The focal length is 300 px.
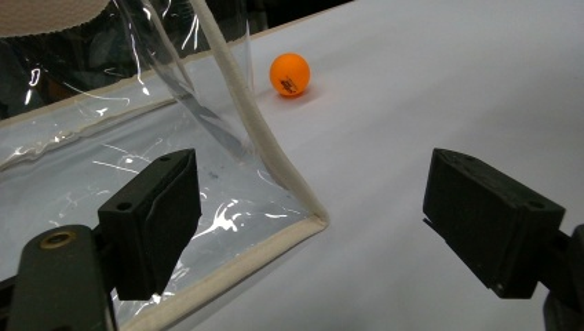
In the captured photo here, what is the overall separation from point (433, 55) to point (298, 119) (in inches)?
7.40

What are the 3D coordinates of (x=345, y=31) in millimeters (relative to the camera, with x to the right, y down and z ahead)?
(79, -201, 445)

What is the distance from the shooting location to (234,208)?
19.6 cm

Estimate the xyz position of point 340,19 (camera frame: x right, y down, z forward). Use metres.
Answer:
(0.081, -0.241, 0.493)

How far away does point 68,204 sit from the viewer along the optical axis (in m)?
0.221

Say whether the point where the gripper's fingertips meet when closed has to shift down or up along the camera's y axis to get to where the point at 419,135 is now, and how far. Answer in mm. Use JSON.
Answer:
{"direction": "up", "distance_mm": 25}

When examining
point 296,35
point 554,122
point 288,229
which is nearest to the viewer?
point 288,229

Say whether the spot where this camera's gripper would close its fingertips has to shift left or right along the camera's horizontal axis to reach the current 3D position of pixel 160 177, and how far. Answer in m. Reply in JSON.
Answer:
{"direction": "left", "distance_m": 0.046}

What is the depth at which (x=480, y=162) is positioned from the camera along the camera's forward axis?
0.088m

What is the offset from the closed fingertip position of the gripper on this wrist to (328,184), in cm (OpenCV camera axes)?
(1.5, 1.0, 9.1)

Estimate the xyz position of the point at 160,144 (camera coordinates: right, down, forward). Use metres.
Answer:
(-0.119, -0.020, 0.269)

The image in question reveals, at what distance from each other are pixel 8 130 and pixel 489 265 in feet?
1.482

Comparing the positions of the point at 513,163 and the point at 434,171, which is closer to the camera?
the point at 434,171

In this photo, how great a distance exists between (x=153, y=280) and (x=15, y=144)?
13.45 inches

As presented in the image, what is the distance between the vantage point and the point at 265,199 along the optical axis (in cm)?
19.9

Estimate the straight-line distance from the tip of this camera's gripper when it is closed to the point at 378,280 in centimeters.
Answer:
7.2

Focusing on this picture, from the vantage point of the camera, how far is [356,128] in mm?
248

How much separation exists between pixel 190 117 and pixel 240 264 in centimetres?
18.9

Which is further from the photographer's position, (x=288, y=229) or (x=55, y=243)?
(x=288, y=229)

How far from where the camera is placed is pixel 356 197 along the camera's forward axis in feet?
0.622

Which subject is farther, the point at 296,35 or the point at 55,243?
the point at 296,35

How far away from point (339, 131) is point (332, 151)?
0.027 meters

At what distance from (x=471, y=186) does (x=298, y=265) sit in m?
0.102

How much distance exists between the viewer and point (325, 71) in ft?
1.128

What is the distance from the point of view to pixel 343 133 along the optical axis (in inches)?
9.67

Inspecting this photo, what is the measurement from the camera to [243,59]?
15.88 inches

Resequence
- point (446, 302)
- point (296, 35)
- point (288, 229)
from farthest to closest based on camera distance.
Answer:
point (296, 35)
point (288, 229)
point (446, 302)
